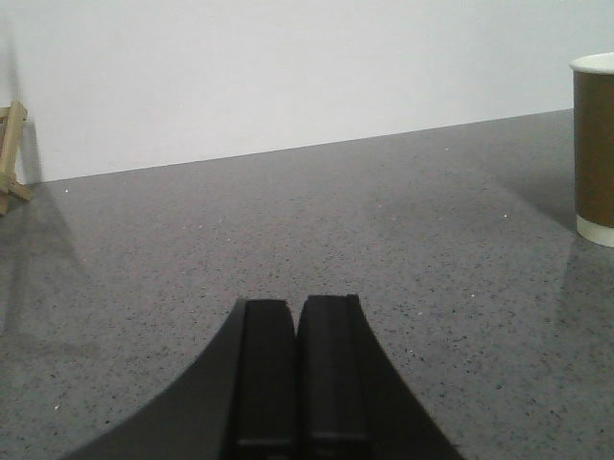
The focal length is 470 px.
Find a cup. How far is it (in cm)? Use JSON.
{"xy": [593, 71], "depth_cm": 32.1}
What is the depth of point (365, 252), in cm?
39.0
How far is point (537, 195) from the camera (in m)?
0.454
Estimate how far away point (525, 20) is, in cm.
69.4
